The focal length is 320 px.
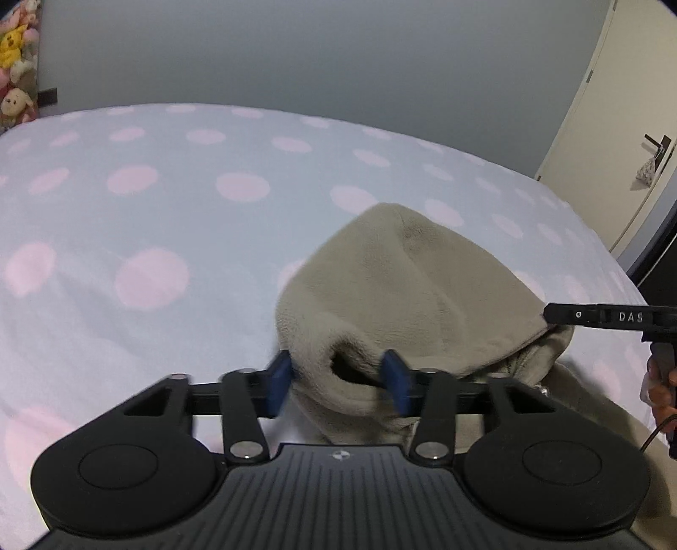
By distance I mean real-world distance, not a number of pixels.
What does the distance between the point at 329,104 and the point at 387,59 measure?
0.357 m

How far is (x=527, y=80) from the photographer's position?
128.8cm

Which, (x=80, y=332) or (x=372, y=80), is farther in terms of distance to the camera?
(x=372, y=80)

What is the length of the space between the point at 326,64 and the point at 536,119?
4.389ft

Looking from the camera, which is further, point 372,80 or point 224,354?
point 372,80

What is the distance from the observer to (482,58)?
1.194 metres

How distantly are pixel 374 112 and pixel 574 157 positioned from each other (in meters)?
1.368

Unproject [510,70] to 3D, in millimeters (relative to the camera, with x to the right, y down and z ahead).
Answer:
(966, -1190, 1242)

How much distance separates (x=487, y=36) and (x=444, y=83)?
1.263 ft

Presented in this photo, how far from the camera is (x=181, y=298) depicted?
0.874 ft

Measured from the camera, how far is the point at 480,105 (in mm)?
1414

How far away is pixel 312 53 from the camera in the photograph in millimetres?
1112

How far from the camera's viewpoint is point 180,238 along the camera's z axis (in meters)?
0.315

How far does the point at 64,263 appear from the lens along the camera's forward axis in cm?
25.0

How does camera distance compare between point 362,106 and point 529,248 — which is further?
point 362,106

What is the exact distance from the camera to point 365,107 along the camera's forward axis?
4.448 ft

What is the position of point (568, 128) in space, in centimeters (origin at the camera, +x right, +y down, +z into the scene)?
(155.9, -106.0, 149.7)

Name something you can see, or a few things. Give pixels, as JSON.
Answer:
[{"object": "beige fleece garment", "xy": [406, 288]}]
